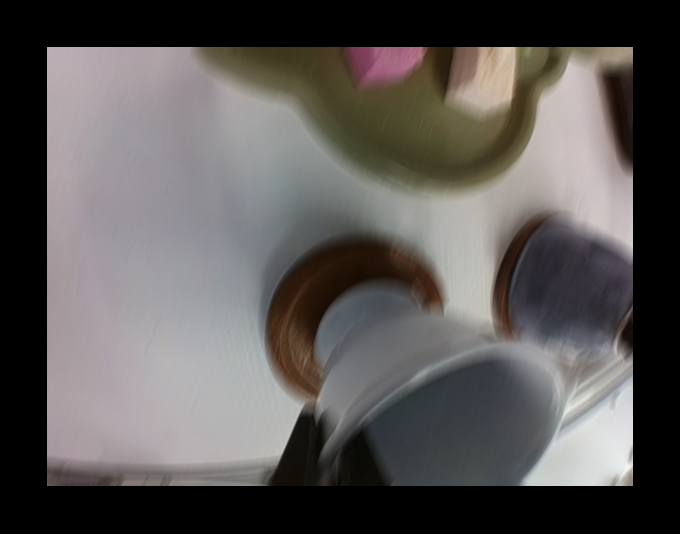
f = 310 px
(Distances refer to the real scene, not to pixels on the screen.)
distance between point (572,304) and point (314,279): 0.151 meters
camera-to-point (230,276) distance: 0.165 meters
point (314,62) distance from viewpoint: 0.143 meters
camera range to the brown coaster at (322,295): 0.167 meters
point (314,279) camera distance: 0.164 meters
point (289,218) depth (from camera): 0.165 meters
